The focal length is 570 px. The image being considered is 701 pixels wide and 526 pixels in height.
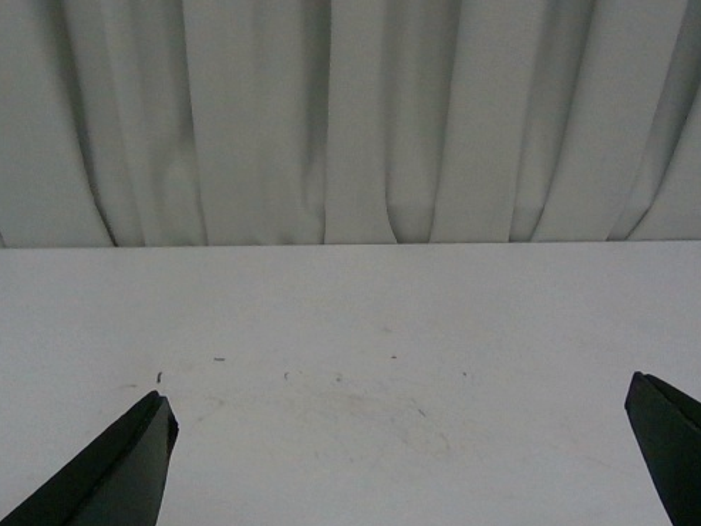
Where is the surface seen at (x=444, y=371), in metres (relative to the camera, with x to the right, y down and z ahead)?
(0.083, 0.097, 0.504)

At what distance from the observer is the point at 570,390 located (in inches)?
19.17

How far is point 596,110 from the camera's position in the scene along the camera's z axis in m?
0.58

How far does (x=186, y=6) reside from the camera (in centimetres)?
49.9

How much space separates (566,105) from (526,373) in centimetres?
28.3

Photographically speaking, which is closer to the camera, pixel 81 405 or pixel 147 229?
pixel 81 405

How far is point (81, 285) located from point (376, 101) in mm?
393

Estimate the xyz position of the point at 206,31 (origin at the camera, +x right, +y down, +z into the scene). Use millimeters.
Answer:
(-132, -212, 515)

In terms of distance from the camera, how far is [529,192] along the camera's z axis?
642 millimetres

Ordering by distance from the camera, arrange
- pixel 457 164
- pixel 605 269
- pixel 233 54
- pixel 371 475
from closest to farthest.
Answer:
pixel 371 475
pixel 233 54
pixel 457 164
pixel 605 269

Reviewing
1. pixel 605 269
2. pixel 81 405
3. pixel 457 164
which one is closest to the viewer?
pixel 81 405

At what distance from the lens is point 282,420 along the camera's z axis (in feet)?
1.48

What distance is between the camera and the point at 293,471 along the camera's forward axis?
0.41m

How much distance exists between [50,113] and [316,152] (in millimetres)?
269

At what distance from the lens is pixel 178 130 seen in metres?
0.58

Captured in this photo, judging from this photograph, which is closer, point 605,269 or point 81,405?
point 81,405

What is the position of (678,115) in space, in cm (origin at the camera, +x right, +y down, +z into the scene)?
(34.5, -15.5, 60.5)

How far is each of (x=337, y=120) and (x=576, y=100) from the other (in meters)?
0.24

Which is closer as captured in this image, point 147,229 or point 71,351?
point 71,351

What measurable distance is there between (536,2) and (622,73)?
0.12 meters

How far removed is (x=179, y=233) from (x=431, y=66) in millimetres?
331

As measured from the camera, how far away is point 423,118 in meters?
0.59

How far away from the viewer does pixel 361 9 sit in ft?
1.67
